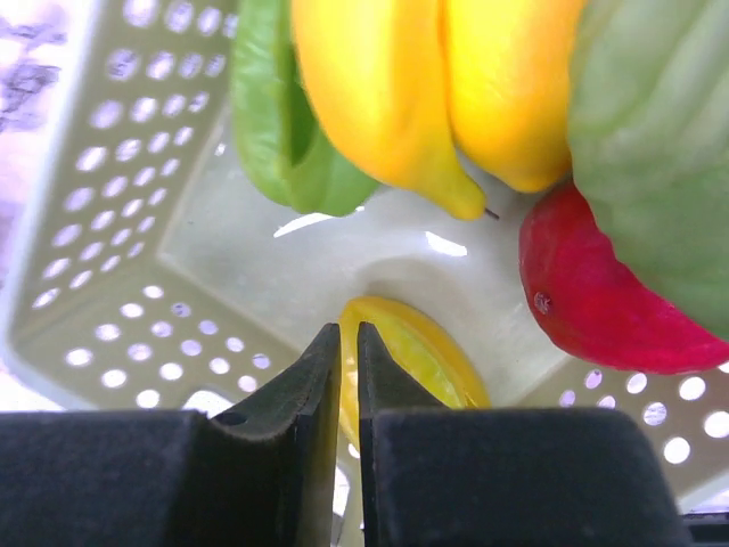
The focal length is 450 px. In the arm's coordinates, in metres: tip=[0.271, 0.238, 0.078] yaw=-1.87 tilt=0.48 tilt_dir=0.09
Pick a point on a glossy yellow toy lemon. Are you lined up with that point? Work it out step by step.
Glossy yellow toy lemon: pixel (418, 344)
Where the gripper would land: (379, 265)
Offset right in the picture ~ 0.021 m
Offset up in the picture ~ -0.018 m
Picture right, in the arm's axes = (cos(yaw), sin(yaw)) = (cos(-1.87), sin(-1.87)) = (-0.295, -0.956)
Picture up, in the arm's axes = (-sin(yaw), cos(yaw)) = (0.956, -0.295)
Move = offset right * picture right + offset up * picture up = 0.021 * (-0.295, -0.956) + (-0.018) * (0.956, -0.295) = (-0.023, -0.015) m
Goal = tip + move = (0.271, 0.238) + (-0.023, -0.015) = (0.248, 0.223) m
Length of the move = sqrt((-0.023)**2 + (-0.015)**2) = 0.027 m
Lined up (within 0.02 m)? 0.027 >= 0.02, so no
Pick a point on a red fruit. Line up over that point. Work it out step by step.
Red fruit: pixel (588, 302)
Where the gripper would land: (379, 265)
Offset right in the picture ~ 0.069 m
Offset up in the picture ~ 0.022 m (measured parallel to the ground, though from here the point appears below the landing spot)
Picture right, in the arm's axes = (cos(yaw), sin(yaw)) = (cos(-1.87), sin(-1.87)) = (-0.295, -0.956)
Picture up, in the arm's axes = (-sin(yaw), cos(yaw)) = (0.956, -0.295)
Move = offset right * picture right + offset up * picture up = 0.069 * (-0.295, -0.956) + 0.022 * (0.956, -0.295) = (0.001, -0.072) m
Goal = tip + move = (0.271, 0.238) + (0.001, -0.072) = (0.272, 0.166) m
Length of the move = sqrt(0.001**2 + (-0.072)**2) = 0.072 m
Lined up before moving (within 0.02 m)? 0.072 >= 0.02, so no
